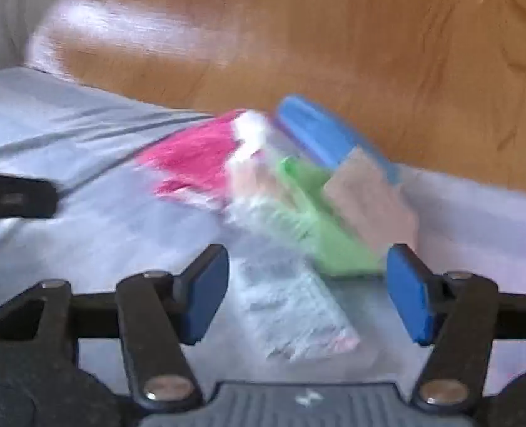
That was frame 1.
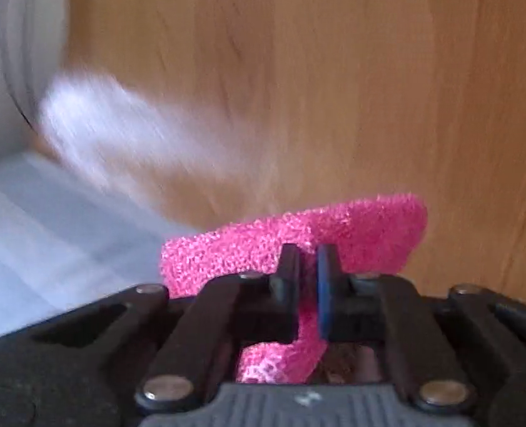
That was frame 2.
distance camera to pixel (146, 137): 51 centimeters
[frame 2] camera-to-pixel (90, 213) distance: 43 centimeters
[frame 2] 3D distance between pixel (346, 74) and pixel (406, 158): 9 centimeters
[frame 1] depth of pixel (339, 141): 34 centimeters
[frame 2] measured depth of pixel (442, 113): 34 centimeters
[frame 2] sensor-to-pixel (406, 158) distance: 38 centimeters
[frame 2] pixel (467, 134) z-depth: 34 centimeters
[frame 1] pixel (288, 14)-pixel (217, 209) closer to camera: pixel (217, 209)
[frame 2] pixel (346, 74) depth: 37 centimeters
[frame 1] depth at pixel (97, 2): 59 centimeters
